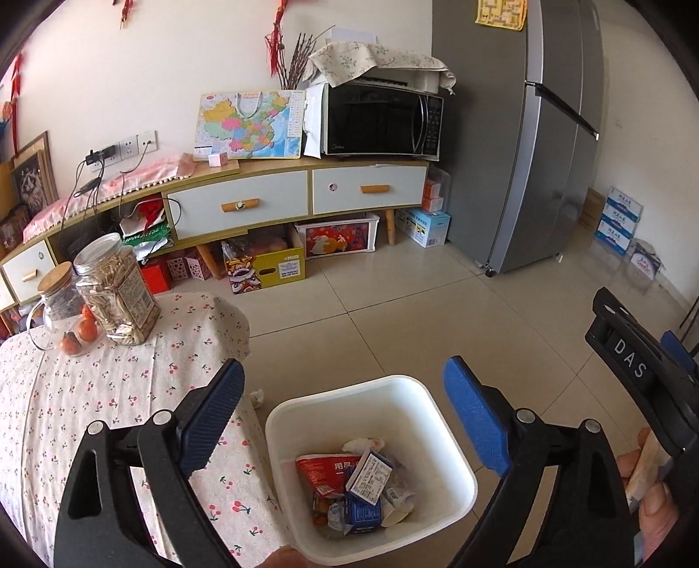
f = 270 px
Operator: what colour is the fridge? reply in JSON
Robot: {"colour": "grey"}
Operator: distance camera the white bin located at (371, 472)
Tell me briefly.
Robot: Somewhere near 34.3 centimetres.
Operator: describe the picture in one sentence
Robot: A gripper is held over an open container of rubbish on a tiled floor, with a cloth-covered table on the left and a low cabinet, microwave and fridge along the back wall.
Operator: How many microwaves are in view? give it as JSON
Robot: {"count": 1}
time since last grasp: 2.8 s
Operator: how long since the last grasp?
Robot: 2.8 s
